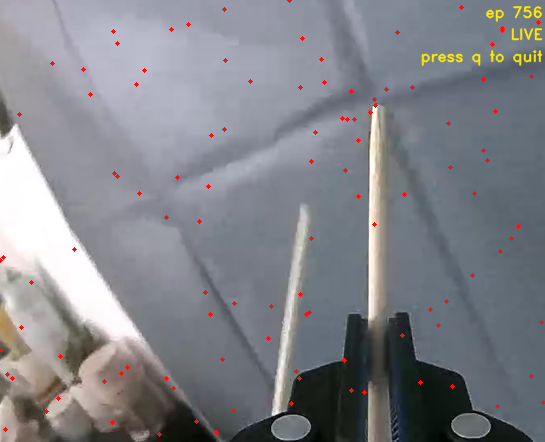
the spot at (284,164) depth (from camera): 10.2 in
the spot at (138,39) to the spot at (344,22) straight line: 5.6 in
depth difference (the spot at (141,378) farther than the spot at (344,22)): 13.3 in
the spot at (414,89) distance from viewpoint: 7.6 in
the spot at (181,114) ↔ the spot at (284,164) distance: 3.0 in
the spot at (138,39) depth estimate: 11.1 in
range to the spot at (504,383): 9.8 in
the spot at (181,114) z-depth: 11.4 in
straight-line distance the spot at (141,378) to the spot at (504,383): 16.2 in
